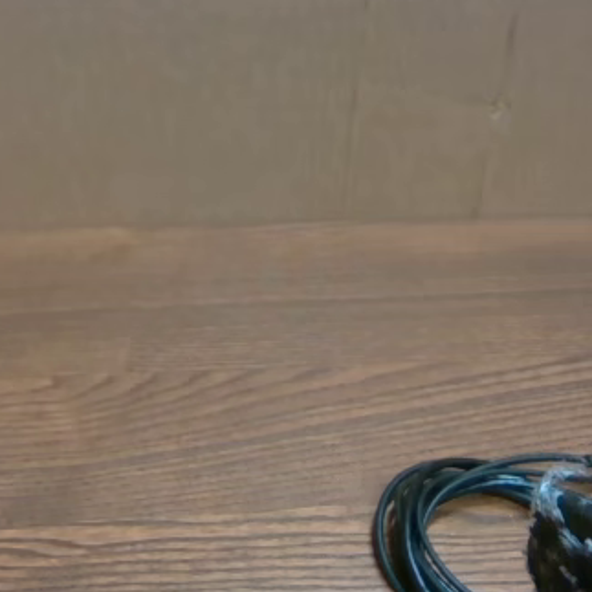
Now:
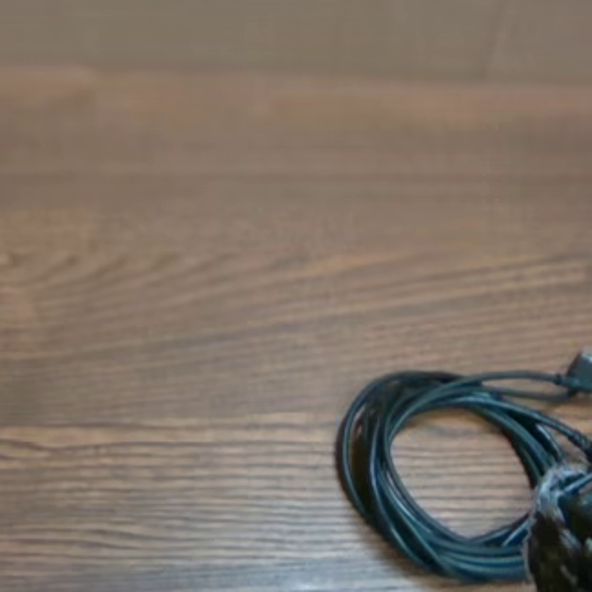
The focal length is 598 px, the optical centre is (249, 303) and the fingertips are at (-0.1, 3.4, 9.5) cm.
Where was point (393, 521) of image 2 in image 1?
out of view
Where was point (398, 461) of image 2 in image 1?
[437, 546]
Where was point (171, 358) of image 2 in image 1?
[204, 460]
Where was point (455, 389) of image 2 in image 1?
[483, 471]
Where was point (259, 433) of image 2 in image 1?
[294, 526]
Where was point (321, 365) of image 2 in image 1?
[350, 462]
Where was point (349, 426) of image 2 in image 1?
[382, 515]
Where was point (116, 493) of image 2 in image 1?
[153, 587]
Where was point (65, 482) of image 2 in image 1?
[102, 577]
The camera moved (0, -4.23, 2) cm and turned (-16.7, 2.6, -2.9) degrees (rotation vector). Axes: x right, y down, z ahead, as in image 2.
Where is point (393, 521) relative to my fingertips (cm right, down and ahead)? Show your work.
Same point in image 1: out of view, so can't triangulate
Depth ≈ 25.1 cm
Right of the camera = (x − centre x) × depth ÷ focal length = (393 − 249) × 25.1 ÷ 598 = 6.0 cm
Down from the camera = (y − centre y) × depth ÷ focal length = (521 − 303) × 25.1 ÷ 598 = 9.2 cm
From the fingertips = (right, down, depth) − fingertips = (6.0, 9.2, 25.1) − (-0.1, 3.4, 9.5) = (6.1, 5.8, 15.6) cm
Between the fingers? no
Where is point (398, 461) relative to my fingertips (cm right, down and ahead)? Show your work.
Same point in image 1: (437, 546)
Lens distortion: small
Corrected for the turn = (437, 546) rotated by (16.7, -2.6, 2.9) degrees = (388, 366)
Disparity in y = 366 − 461 = -95 px
Pixels from centre = 366 − 303 = 63 px
Depth = (focal length × move down − pixels from centre × move ahead) ÷ disparity = (598 × (-4.23) − 63 × 2) ÷ (-95) = (-2529.54 − 126) ÷ (-95) = -2655.54 ÷ (-95) = 28.0 cm
Right of the camera = (x − centre x) × depth ÷ focal length = (398 − 249) × 28.0 ÷ 598 = 7.0 cm
Down from the camera = (y − centre y) × depth ÷ focal length = (461 − 303) × 28.0 ÷ 598 = 7.4 cm
From the fingertips = (right, down, depth) − fingertips = (7.0, 7.4, 28.0) − (-0.1, 3.4, 9.5) = (7.1, 4.0, 18.5) cm
Between the fingers? no
